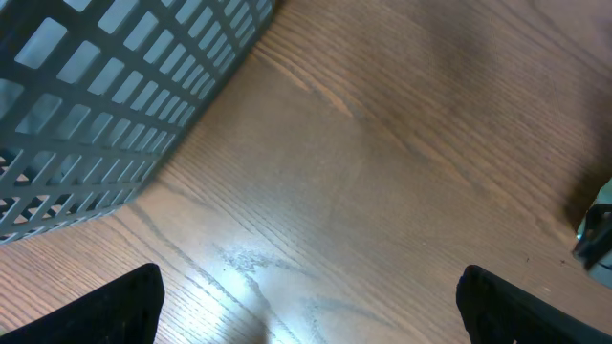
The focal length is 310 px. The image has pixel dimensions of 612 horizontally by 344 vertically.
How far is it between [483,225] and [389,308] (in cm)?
14.5

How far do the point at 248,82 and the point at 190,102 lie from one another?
89 mm

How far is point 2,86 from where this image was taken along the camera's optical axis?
142 mm

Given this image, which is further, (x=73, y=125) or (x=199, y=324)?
(x=199, y=324)

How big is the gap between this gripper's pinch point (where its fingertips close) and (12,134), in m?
0.176

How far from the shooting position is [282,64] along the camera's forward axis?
0.379 metres

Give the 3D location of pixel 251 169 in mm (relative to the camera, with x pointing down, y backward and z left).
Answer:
(-4, -375, 67)

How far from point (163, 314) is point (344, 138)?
30.4cm

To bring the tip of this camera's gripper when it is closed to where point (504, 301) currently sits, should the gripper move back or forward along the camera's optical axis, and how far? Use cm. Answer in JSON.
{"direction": "back", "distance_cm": 2.1}

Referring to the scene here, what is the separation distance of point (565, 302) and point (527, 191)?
132 millimetres

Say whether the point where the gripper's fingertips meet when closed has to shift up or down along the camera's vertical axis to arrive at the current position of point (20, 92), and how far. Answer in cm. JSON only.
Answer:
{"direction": "up", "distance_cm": 7.3}

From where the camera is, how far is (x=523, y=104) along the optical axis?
0.363m

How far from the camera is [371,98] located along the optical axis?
0.372m

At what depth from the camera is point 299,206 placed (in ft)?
1.213

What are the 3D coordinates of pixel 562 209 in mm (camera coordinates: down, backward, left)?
(43, -355, -294)

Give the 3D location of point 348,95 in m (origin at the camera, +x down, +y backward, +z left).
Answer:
(-0.093, -0.374, -0.049)

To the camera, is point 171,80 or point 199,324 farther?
point 199,324

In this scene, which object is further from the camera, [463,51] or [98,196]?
[463,51]

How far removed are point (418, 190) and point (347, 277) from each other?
0.131m

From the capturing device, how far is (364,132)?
37.0cm

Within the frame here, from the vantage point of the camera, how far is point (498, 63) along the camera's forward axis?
36.7cm

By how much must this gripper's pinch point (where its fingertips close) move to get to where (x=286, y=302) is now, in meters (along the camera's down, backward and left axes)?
(0.119, -0.270, 0.025)

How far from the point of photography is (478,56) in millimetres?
368

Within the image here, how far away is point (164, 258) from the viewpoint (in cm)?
37.5

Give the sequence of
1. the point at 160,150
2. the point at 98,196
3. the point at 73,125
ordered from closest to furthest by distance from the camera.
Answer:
the point at 73,125
the point at 98,196
the point at 160,150

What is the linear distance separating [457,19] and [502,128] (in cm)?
14.2

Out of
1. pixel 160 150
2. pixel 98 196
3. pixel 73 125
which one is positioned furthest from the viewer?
pixel 160 150
